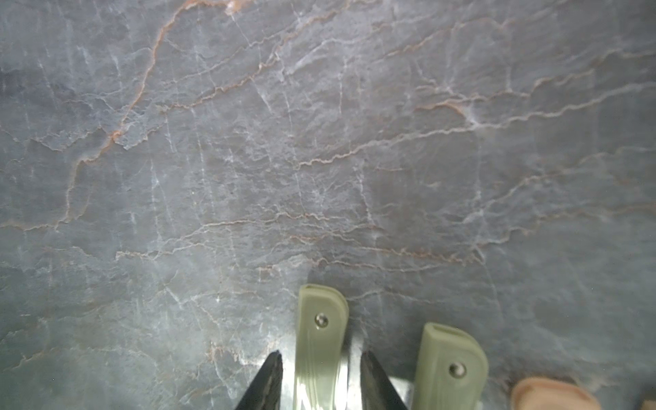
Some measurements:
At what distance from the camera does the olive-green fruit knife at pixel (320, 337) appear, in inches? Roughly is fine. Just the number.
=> 4
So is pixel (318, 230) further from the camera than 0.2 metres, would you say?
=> No
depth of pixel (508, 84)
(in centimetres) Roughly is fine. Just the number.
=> 8
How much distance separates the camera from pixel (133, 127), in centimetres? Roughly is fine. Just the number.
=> 13
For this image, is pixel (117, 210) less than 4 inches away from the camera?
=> No
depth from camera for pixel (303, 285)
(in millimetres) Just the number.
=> 107
